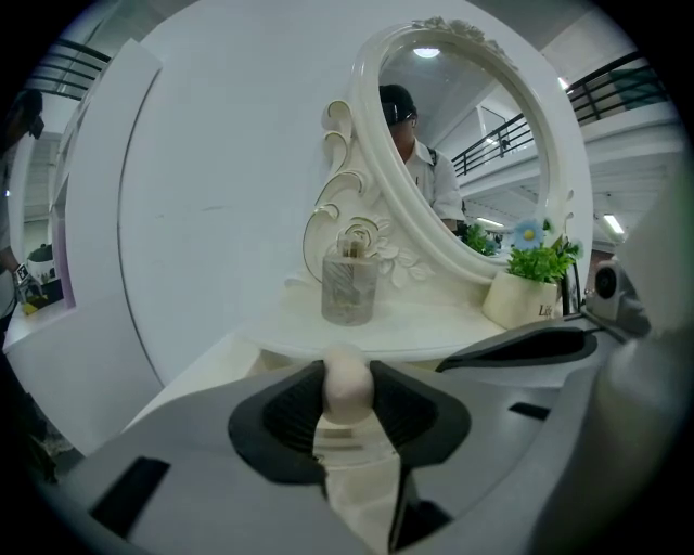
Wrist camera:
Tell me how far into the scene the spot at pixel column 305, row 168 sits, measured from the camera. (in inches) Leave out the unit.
9.7
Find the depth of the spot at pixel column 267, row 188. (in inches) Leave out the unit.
10.3
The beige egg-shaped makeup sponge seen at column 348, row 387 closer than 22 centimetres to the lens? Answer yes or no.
yes
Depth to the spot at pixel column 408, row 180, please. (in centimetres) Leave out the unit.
21.3
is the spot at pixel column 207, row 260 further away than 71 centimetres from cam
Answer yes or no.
no
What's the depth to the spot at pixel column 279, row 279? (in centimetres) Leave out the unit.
30.4
